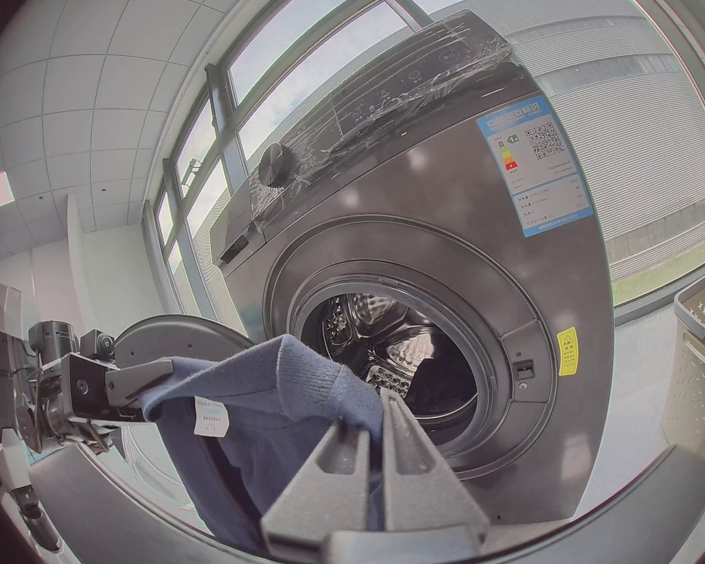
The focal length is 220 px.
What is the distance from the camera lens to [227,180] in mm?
1365

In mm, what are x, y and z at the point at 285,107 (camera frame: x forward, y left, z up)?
(1142, 461, 1127)

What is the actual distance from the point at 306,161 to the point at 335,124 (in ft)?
0.18

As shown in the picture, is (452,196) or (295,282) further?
(295,282)

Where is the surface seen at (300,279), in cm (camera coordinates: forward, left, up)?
(31.4, 7.5, 0.3)

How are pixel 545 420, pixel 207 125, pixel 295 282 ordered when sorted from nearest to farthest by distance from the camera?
1. pixel 545 420
2. pixel 295 282
3. pixel 207 125

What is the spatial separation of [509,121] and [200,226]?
265.1 centimetres

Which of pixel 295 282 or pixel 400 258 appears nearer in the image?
pixel 400 258

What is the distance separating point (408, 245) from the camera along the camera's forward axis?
21.1cm

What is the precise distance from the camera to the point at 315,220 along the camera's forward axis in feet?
0.85

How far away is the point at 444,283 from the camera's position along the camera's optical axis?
8.01 inches

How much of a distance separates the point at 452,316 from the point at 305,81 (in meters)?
1.56

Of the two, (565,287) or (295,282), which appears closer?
(565,287)

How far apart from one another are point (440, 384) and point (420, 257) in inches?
14.34

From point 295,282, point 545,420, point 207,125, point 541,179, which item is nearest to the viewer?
point 541,179

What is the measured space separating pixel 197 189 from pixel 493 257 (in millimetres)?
2595

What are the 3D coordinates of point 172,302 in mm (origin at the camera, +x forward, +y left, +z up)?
(2914, 2904, -345)

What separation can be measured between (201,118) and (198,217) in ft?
3.44

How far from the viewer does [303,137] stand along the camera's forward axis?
23.0 cm

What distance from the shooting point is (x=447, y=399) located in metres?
0.38

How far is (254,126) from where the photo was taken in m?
1.32

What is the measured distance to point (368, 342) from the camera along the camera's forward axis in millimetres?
657

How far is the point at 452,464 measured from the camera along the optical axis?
10.29 inches
